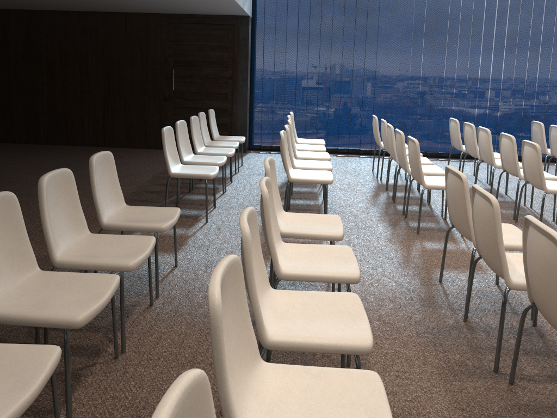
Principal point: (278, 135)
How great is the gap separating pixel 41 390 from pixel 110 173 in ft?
6.47

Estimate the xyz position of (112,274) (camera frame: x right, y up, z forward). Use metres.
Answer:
(-0.81, -0.68, 2.33)

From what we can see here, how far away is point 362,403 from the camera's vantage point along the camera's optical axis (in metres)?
1.50

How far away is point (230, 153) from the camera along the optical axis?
5915 mm

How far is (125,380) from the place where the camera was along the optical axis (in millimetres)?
2273

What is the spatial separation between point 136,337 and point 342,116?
21.7ft

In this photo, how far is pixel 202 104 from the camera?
8.70 meters

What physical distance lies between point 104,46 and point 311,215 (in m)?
6.58

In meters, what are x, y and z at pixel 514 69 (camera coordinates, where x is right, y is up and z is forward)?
(4.22, 1.18, 8.54)

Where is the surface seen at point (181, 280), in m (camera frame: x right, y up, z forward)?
(-0.69, -1.03, 3.38)

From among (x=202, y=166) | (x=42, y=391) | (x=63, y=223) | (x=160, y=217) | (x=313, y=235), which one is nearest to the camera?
(x=42, y=391)

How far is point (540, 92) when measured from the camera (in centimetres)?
853

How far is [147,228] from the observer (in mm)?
3081

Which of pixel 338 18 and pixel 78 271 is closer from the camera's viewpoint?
pixel 78 271

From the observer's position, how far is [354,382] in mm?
1581

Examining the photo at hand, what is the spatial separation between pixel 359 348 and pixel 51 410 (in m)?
1.37

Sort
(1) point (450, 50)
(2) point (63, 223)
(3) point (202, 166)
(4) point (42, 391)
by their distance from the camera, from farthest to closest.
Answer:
1. (1) point (450, 50)
2. (3) point (202, 166)
3. (2) point (63, 223)
4. (4) point (42, 391)

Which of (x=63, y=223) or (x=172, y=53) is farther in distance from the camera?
(x=172, y=53)

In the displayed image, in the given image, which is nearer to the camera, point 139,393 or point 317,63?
point 139,393

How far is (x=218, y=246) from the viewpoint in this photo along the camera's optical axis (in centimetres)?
405

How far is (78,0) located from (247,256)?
21.8ft

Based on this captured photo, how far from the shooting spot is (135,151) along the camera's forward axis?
857 cm

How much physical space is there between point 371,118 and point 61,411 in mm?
7384
